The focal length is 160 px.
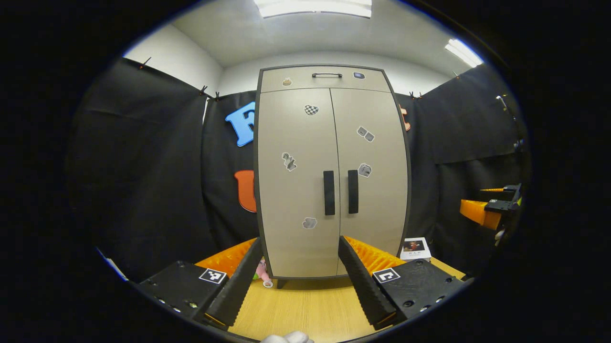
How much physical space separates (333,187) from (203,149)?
3.065 feet

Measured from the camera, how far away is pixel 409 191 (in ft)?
1.566

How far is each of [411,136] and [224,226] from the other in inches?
60.49

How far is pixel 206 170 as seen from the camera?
89.9 cm

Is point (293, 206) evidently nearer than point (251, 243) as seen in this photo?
No

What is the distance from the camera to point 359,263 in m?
0.093

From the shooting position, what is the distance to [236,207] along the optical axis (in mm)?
916

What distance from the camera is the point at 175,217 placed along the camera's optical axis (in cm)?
61.1

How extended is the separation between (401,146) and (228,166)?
0.970 m

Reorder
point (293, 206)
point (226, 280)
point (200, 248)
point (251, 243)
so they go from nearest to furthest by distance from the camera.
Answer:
1. point (226, 280)
2. point (251, 243)
3. point (293, 206)
4. point (200, 248)

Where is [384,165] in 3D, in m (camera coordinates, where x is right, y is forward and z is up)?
(0.284, 0.480, 0.034)

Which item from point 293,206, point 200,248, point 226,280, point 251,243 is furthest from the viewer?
point 200,248

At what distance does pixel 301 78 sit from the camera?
483mm

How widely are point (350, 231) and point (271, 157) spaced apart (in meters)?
0.392

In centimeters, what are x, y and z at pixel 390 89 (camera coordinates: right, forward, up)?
(36.5, 46.8, 40.3)

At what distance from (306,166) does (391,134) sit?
342 mm

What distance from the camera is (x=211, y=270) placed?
0.067 metres

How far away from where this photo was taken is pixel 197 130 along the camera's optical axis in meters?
0.830

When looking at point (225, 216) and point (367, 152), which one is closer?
point (367, 152)

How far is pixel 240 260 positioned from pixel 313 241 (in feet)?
1.437

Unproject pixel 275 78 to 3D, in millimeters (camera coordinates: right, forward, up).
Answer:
(-110, 483, 427)

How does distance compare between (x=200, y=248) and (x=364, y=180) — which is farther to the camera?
(x=200, y=248)

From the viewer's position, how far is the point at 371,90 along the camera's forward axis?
47.6 cm
